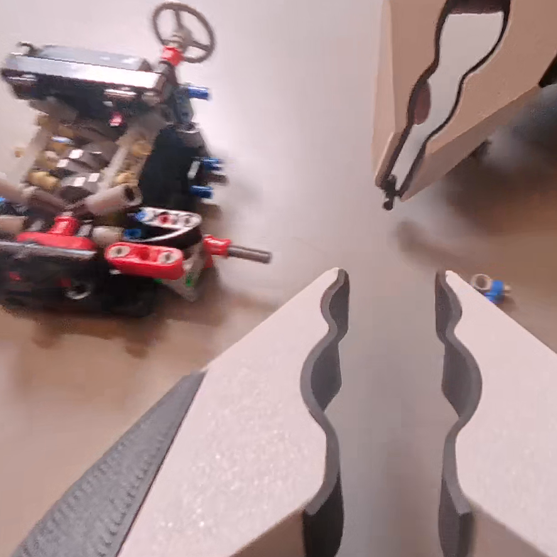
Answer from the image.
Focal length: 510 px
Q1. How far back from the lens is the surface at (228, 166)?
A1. 24 cm.

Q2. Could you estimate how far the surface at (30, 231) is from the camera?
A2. 19 cm.

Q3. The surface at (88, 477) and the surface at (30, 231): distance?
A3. 13 cm.

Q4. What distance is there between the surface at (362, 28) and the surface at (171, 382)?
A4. 22 cm.

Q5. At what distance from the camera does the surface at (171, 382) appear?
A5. 18 cm.

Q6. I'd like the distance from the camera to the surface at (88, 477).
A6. 8 cm.

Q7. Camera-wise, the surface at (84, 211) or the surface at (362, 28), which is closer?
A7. The surface at (84, 211).

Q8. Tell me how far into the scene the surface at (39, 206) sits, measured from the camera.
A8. 19 cm.

